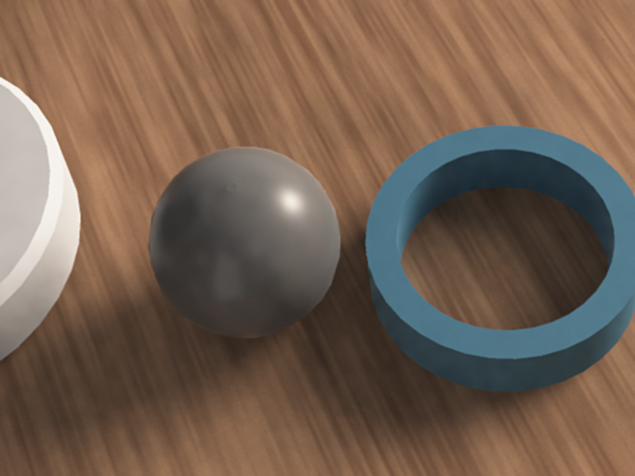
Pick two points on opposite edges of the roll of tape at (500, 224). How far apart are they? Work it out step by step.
Actual size ≈ 10.0 cm
Edge pixels: (500, 126), (500, 391)
Size in the image = 391 − 126 = 265 px
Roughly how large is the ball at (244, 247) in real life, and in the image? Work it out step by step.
Actual size ≈ 6.5 cm
Edge pixels: (244, 147), (244, 337)
Size in the image = 337 − 147 = 190 px
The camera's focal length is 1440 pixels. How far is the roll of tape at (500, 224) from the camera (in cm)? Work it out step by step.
Depth = focal length × actual size ÷ size in the image = 1440 × 10.0 ÷ 265 = 54.3 cm
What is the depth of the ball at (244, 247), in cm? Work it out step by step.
Depth = focal length × actual size ÷ size in the image = 1440 × 6.5 ÷ 190 = 49.3 cm
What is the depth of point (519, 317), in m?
0.52
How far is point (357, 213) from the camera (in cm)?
54.6
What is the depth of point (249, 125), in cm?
57.4
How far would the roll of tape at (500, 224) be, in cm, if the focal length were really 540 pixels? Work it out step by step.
Depth = focal length × actual size ÷ size in the image = 540 × 10.0 ÷ 265 = 20.4 cm
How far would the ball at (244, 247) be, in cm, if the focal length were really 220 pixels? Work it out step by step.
Depth = focal length × actual size ÷ size in the image = 220 × 6.5 ÷ 190 = 7.5 cm
